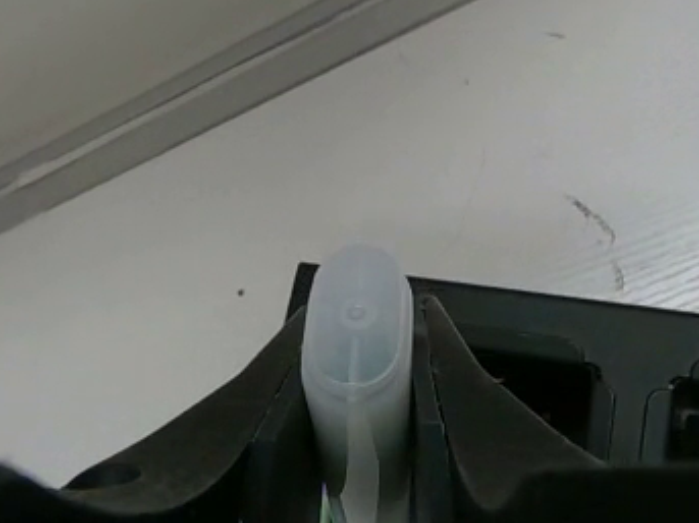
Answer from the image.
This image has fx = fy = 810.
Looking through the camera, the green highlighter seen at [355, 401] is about 112mm away.
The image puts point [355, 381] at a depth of 112mm.
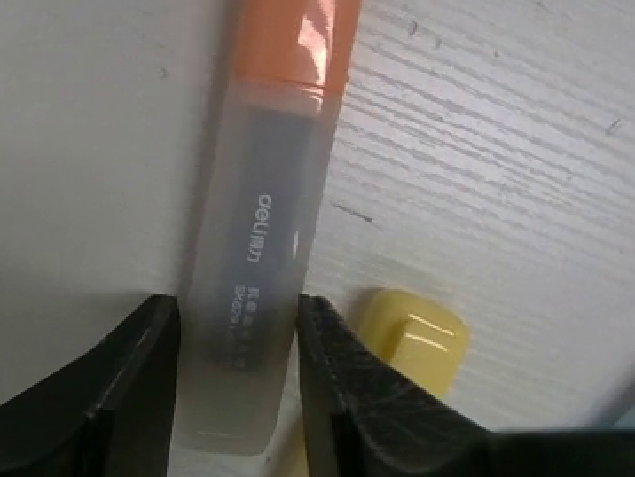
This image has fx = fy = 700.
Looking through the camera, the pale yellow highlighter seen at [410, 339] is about 148mm away.
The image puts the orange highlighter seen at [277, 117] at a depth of 138mm.
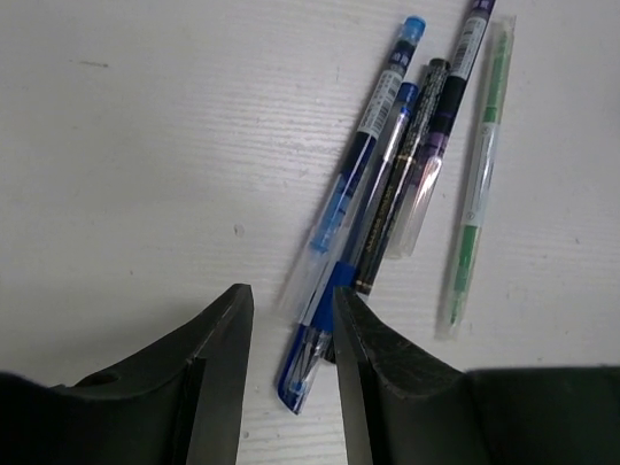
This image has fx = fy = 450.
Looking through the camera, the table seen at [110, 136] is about 170mm away.
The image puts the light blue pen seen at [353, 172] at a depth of 189mm.
